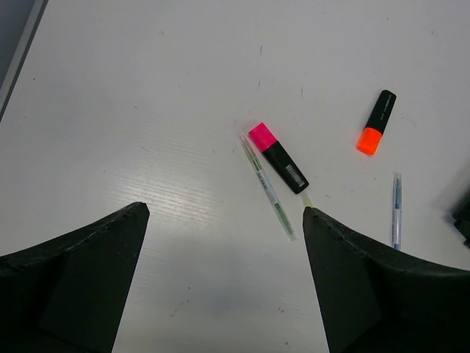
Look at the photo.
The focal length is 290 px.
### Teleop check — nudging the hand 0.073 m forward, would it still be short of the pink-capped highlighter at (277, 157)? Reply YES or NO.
YES.

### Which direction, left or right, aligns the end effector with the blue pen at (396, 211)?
Right.

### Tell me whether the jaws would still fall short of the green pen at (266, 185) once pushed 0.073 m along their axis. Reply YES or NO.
YES.

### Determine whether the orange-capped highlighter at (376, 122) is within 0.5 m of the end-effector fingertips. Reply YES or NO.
YES.

